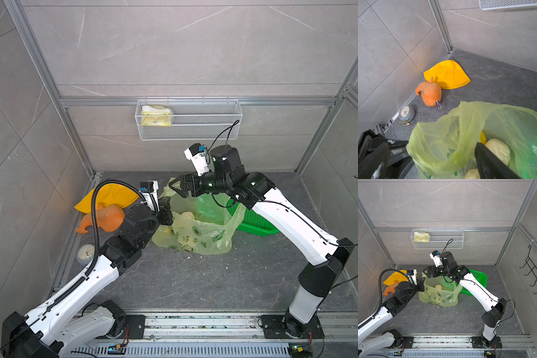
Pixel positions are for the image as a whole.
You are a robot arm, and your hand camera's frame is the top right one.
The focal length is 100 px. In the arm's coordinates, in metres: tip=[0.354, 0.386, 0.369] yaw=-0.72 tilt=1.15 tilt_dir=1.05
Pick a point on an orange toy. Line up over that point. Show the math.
Orange toy: at (430, 92)
Where the gripper would land: (475, 163)
Offset right in the image ≈ -0.139 m
Offset up in the image ≈ 0.263 m
Image right, in the arm's axes = (cos(yaw), sin(yaw)) = (cos(-0.72), sin(-0.72)) = (0.752, -0.659)
Image up, in the arm's axes = (-sin(yaw), cos(yaw)) = (0.659, 0.752)
Move = offset right · image right + offset up · image up = -0.139 · (0.752, -0.659) + 0.263 · (0.659, 0.752) = (0.069, 0.289) m
New position = tip + move = (0.354, 0.386) + (0.069, 0.289) = (0.423, 0.675) m
Length of the move = √(0.069² + 0.289²) = 0.297 m
Lined up before moving (within 0.02 m)? 0.297 ≥ 0.02, so no
